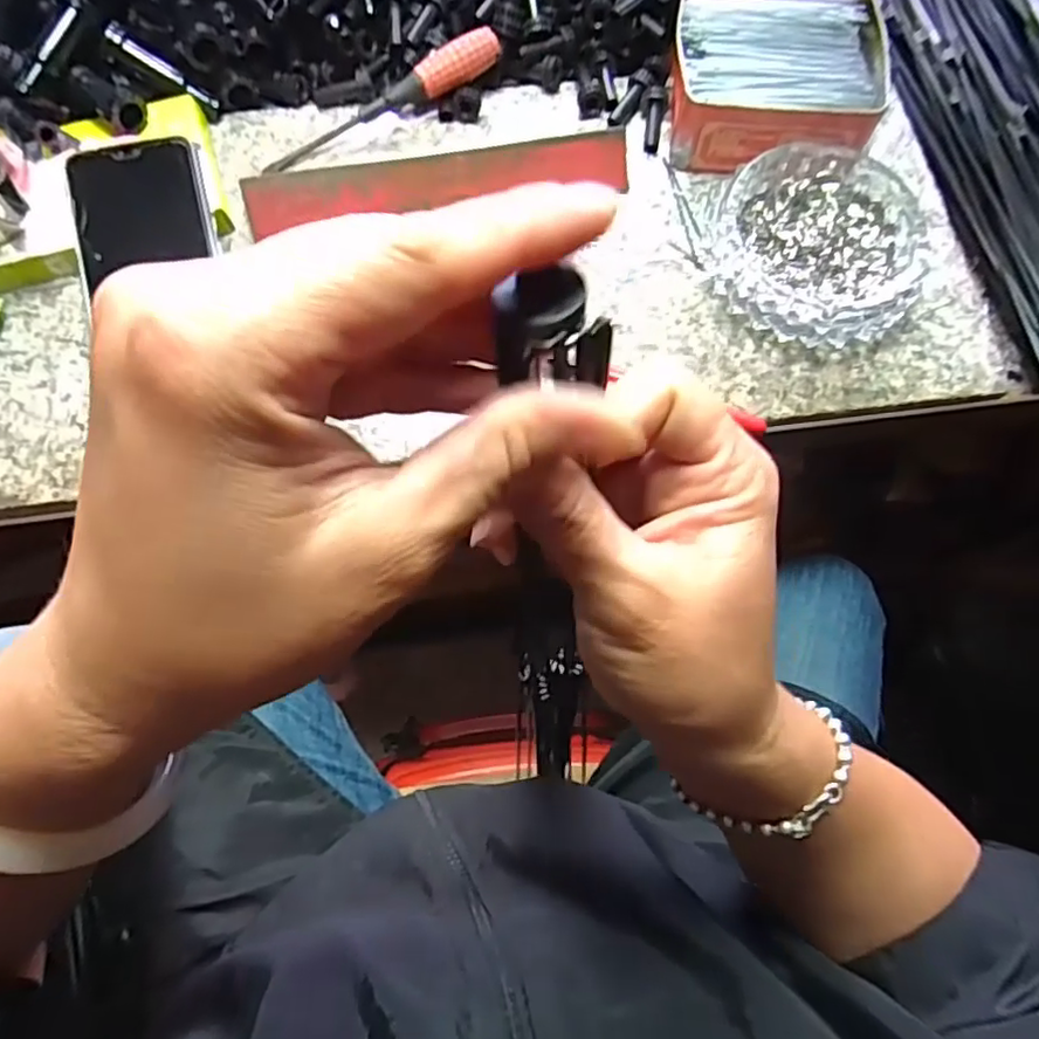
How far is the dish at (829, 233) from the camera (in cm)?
40.2
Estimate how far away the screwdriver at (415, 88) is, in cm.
43.9
